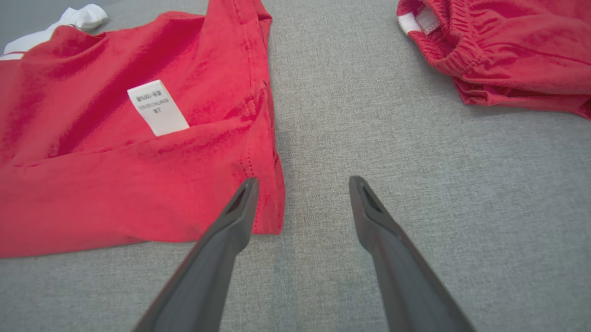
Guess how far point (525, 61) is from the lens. 14.7 cm
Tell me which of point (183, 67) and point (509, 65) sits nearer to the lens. point (509, 65)
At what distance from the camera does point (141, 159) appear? 15.7 cm
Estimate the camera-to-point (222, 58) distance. 19.5 cm
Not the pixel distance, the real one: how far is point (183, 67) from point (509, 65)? 25.7 cm
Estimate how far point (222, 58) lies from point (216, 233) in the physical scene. 17.0 cm
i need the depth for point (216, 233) 7.5 cm
